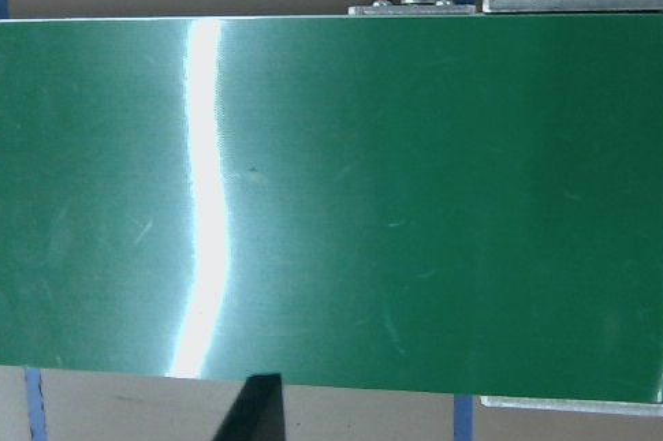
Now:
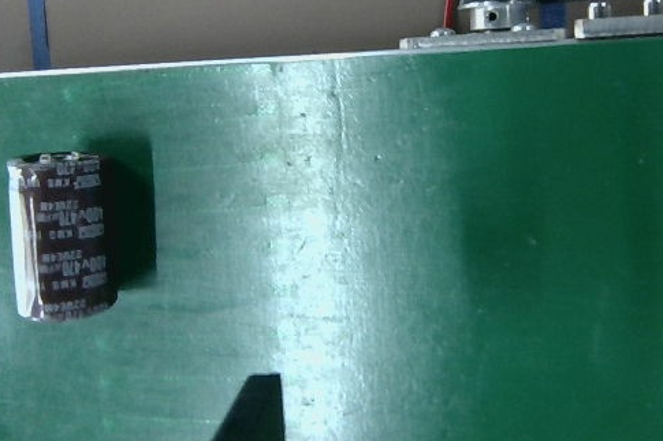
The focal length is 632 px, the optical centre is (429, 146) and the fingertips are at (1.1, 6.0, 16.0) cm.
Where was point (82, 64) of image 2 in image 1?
[43, 15]
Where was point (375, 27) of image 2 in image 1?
out of view
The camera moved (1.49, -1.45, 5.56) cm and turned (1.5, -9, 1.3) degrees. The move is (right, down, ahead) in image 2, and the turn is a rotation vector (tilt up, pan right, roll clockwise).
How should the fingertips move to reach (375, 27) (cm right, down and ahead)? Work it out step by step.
In image 1: out of view, so can't triangulate
Depth ≈ 25.8 cm
Right of the camera = (x − centre x) × depth ÷ focal length = (375 − 429) × 25.8 ÷ 632 = -2.2 cm
Down from the camera = (y − centre y) × depth ÷ focal length = (27 − 146) × 25.8 ÷ 632 = -4.9 cm
Offset = (right, down, depth) − fingertips = (-2.2, -4.9, 25.8) − (1.1, 6.0, 16.0) = (-3.3, -10.9, 9.8) cm
Between the fingers? no
